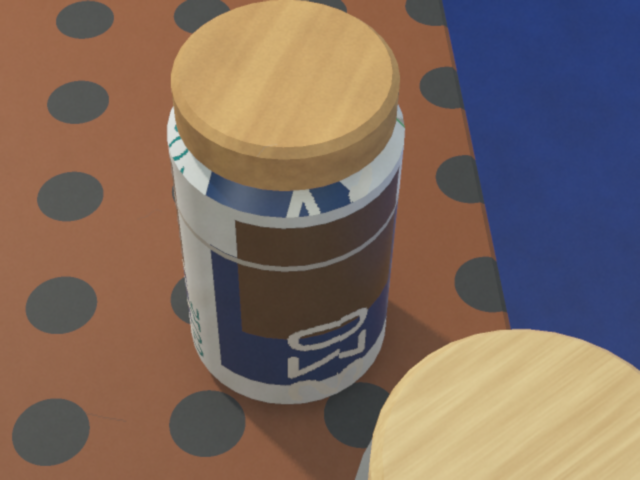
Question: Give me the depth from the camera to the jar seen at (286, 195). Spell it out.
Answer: twenty-eight centimetres

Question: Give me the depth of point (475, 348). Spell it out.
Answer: twenty-two centimetres

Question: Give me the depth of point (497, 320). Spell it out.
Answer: thirty-eight centimetres

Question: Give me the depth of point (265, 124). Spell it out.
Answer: twenty-seven centimetres

